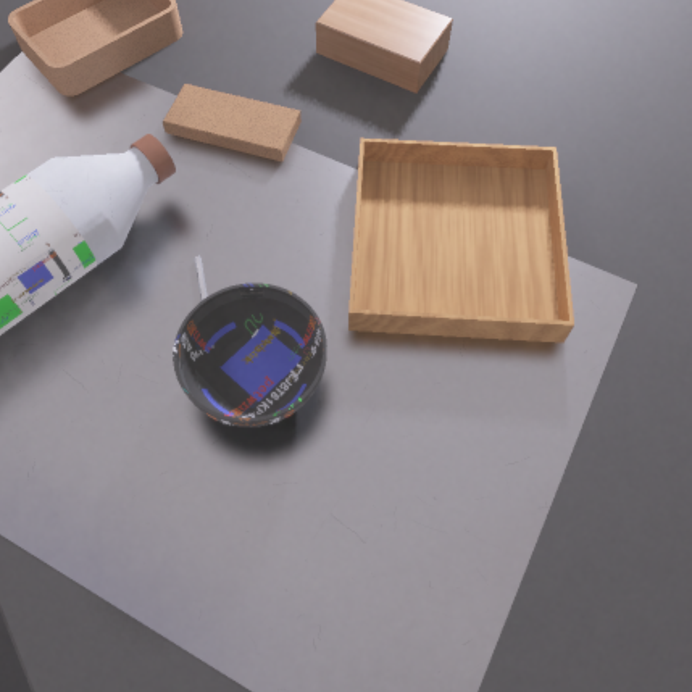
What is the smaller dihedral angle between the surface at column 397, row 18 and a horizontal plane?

Roughly 0°.

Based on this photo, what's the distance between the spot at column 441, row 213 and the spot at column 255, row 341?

Roughly 15.3 cm.

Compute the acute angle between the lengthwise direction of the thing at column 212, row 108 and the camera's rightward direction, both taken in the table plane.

Roughly 17°.

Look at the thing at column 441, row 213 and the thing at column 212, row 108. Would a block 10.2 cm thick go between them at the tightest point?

No.

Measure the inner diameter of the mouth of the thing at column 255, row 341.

Roughly 8.1 cm.

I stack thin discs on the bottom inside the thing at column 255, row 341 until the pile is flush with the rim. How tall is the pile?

Roughly 3.1 cm.

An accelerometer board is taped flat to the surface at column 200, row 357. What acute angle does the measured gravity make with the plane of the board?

Roughly 41°.

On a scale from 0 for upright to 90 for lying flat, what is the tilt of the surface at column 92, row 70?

Roughly 0°.

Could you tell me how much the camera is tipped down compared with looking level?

Roughly 64°.

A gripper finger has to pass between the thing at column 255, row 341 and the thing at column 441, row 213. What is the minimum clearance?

Roughly 2.1 cm.

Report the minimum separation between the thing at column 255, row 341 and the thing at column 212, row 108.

Roughly 12.3 cm.

